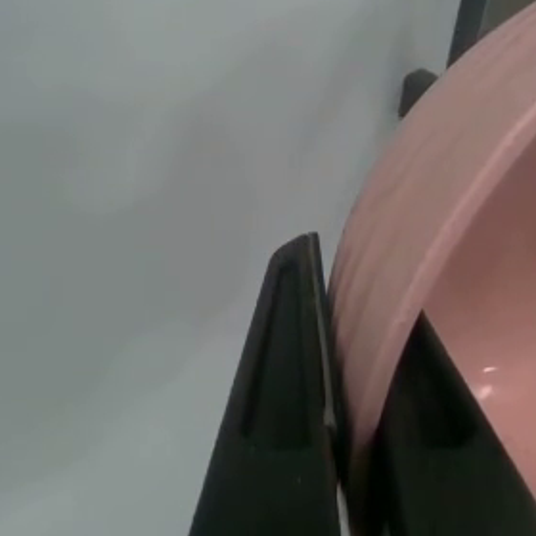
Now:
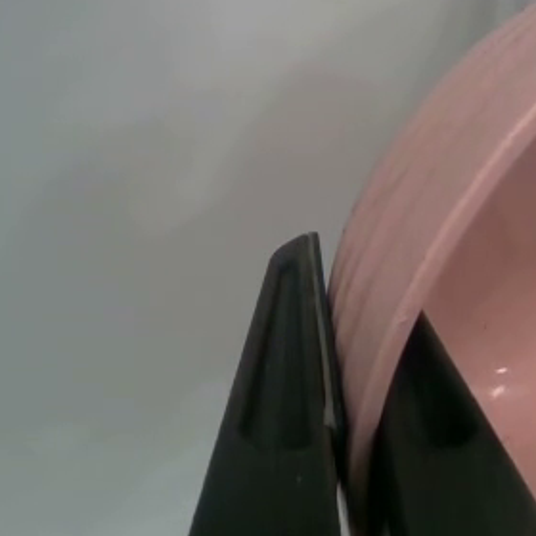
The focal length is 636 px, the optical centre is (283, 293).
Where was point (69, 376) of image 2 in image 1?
[10, 231]
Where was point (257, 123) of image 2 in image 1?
[189, 7]
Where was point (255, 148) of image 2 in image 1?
[187, 32]
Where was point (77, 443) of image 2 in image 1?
[13, 307]
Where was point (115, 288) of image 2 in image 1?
[57, 146]
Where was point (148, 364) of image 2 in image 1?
[83, 236]
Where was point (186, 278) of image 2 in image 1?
[121, 151]
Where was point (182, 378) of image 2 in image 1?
[114, 259]
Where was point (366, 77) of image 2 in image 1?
out of view
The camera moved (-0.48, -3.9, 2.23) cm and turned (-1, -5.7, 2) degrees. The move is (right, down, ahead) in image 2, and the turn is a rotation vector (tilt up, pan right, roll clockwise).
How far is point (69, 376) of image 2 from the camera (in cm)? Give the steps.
In image 1: (10, 231)
Lens distortion: small
Corrected for the turn = (10, 231) rotated by (1, 5.7, -2) degrees = (80, 230)
Parallax in y = 230 - 376 = -146 px
Pixels from centre = 230 - 293 = -63 px
Depth = (focal length · move down - pixels from centre · move ahead) / parallax = (636 · (-3.9) - (-63) · 2.23) / (-146) = (-2480.4 - (-140.49)) / (-146) = -2339.91 / (-146) = 16.0 cm
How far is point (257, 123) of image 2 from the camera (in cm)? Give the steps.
In image 1: (189, 7)
Lens distortion: small
Corrected for the turn = (189, 7) rotated by (1, 5.7, -2) degrees = (242, -1)
Parallax in y = -1 - 123 = -124 px
Pixels from centre = -1 - 293 = -294 px
Depth = (focal length · move down - pixels from centre · move ahead) / parallax = (636 · (-3.9) - (-294) · 2.23) / (-124) = (-2480.4 - (-655.62)) / (-124) = -1824.78 / (-124) = 14.7 cm
